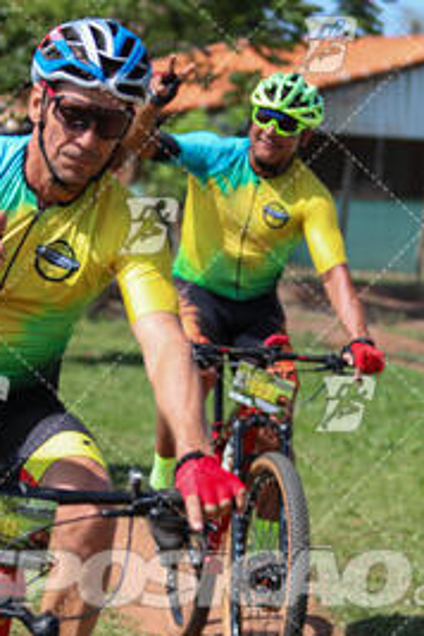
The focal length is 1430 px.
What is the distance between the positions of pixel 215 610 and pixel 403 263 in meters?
26.3

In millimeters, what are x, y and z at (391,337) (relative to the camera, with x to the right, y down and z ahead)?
(2920, 320, 23477)

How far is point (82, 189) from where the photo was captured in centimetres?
426

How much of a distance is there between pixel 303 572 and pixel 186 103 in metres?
16.7

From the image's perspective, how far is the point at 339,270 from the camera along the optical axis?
734 centimetres

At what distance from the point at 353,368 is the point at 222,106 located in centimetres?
1446

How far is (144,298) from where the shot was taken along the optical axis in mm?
4060

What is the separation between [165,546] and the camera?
288 inches

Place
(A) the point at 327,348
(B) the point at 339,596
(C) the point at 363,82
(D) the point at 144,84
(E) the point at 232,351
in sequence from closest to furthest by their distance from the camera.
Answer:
(D) the point at 144,84
(E) the point at 232,351
(B) the point at 339,596
(A) the point at 327,348
(C) the point at 363,82

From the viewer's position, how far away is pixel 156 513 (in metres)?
3.43

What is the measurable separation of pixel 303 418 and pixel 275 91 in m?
7.86

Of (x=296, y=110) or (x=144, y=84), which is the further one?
(x=296, y=110)

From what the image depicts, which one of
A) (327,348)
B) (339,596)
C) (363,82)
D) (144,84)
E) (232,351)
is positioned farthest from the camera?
(363,82)

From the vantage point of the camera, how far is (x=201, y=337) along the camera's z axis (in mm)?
7470

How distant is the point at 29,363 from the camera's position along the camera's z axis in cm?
426

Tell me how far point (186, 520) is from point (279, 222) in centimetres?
422

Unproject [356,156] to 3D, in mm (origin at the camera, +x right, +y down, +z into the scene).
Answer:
(3382, -3789, 34384)

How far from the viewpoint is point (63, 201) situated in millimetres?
4251

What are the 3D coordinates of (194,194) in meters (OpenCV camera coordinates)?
(-0.10, -0.65, 7.66)

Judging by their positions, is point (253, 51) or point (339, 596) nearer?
point (339, 596)

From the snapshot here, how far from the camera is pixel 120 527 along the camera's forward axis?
939cm

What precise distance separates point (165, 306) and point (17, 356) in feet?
1.62

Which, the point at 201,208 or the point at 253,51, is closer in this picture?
the point at 201,208
